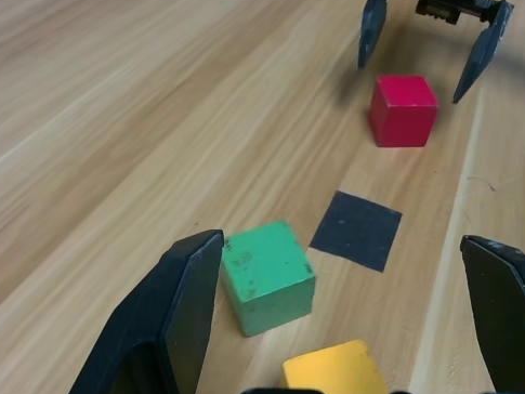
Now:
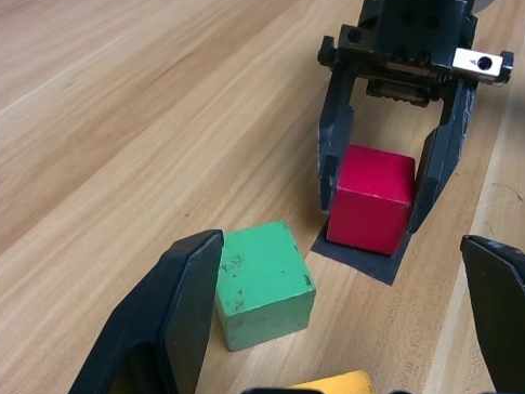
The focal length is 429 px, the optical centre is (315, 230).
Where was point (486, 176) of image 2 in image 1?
[462, 172]
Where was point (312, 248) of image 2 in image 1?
[311, 243]
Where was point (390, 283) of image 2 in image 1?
[381, 270]
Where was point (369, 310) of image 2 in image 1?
[364, 294]
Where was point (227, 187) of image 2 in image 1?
[231, 197]
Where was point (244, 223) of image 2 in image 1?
[249, 225]
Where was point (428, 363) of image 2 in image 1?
[418, 336]
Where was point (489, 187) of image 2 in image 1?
[465, 181]
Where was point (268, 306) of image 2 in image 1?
[276, 293]
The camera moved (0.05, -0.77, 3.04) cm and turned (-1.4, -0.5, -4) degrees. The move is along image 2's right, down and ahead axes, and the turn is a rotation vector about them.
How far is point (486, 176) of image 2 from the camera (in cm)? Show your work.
In image 1: (462, 172)
Lens distortion: small
With the camera's turn undone = (462, 172) rotated by (1.4, 0.5, 4) degrees = (471, 172)
Shift in x = 471 - 486 = -15 px
Pixels from centre = 471 - 315 = 156 px
Depth = (focal length * move right - pixels from centre * move ahead) / shift = (429 * 0.05 - 156 * 3.04) / (-15) = (21.45 - 474.24) / (-15) = -452.79 / (-15) = 30.2 cm
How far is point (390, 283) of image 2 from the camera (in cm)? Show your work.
In image 1: (381, 270)
Lens distortion: small
With the camera's turn undone = (381, 270) rotated by (1.4, 0.5, 4) degrees = (382, 264)
Shift in y = 264 - 283 = -19 px
Pixels from centre = 264 - 230 = 34 px
Depth = (focal length * move down - pixels from centre * move ahead) / shift = (429 * (-0.77) - 34 * 3.04) / (-19) = (-330.33 - 103.36) / (-19) = -433.69 / (-19) = 22.8 cm
